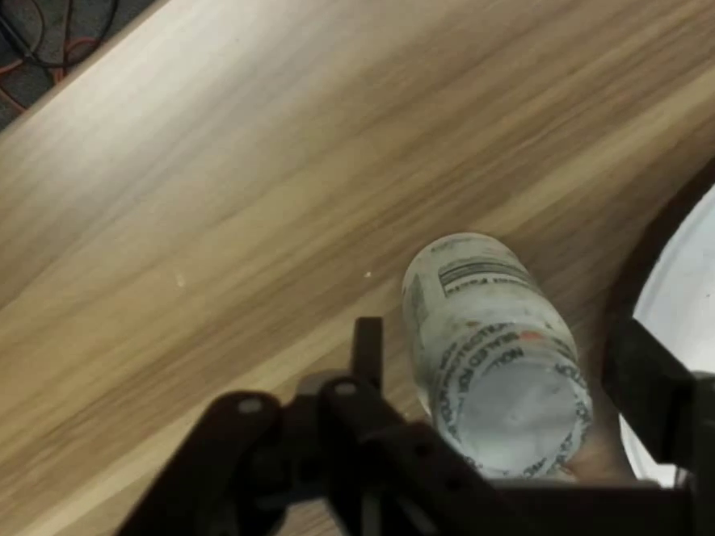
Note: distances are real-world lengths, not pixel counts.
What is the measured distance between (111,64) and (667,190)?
0.19 m

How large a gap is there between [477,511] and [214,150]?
0.16 meters

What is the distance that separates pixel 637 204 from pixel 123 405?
0.21 metres

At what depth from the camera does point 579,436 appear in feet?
0.47

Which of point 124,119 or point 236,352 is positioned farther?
point 236,352

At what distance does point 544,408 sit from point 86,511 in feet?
0.69

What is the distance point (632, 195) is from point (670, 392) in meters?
0.10

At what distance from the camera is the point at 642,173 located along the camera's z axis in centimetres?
20.4

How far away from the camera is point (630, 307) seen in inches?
8.06

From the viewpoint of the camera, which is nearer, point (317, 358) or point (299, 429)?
point (299, 429)

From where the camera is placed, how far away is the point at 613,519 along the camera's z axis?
0.09 metres

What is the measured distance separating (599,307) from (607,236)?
2.9 cm

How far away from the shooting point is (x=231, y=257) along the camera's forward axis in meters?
0.22

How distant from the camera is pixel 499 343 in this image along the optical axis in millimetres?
140

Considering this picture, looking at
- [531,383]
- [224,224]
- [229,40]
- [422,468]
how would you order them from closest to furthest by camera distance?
[422,468] < [531,383] < [229,40] < [224,224]

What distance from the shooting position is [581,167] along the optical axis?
20.4 cm

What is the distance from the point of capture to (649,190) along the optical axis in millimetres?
207

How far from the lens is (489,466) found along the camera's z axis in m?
0.15

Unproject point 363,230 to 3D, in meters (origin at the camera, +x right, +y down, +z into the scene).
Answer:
(0.002, -0.014, 0.213)

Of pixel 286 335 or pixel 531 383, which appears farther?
pixel 286 335

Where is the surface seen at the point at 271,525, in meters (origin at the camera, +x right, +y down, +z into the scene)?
(-0.016, 0.050, 0.116)

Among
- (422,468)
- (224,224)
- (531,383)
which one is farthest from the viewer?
(224,224)

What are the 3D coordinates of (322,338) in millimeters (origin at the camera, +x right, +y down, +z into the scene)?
(-13, 27, 229)
